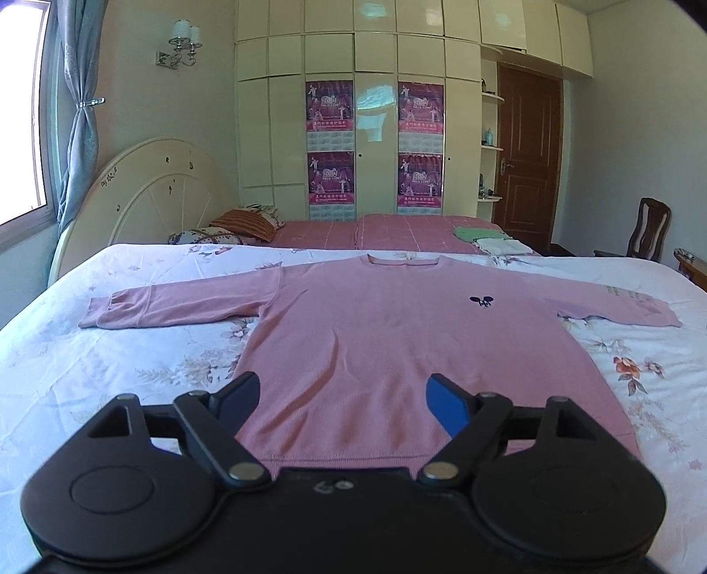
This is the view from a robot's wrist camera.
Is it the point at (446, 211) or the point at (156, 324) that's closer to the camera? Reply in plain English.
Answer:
The point at (156, 324) sits closer.
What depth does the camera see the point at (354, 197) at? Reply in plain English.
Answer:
Estimated at 102.3 inches.
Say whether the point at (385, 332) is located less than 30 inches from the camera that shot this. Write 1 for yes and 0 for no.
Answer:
1
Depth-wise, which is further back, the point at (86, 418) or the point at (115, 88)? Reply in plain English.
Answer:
Looks like the point at (115, 88).
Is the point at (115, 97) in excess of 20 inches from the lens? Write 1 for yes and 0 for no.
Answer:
1
